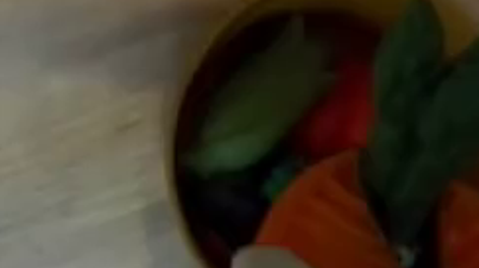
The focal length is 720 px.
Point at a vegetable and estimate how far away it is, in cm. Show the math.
Pixel: (280, 81)
Opposite edges: (230, 81), (284, 136)
Apparent size = √((284 − 230)² + (136 − 81)²) = 77 px
Physical size ≈ 3.2 cm
Distance from the camera = focal length × physical size / apparent size = 720 × 3.2 / 77 = 29.9 cm
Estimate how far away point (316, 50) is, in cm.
32.1
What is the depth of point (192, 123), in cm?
29.5
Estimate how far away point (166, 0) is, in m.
0.37
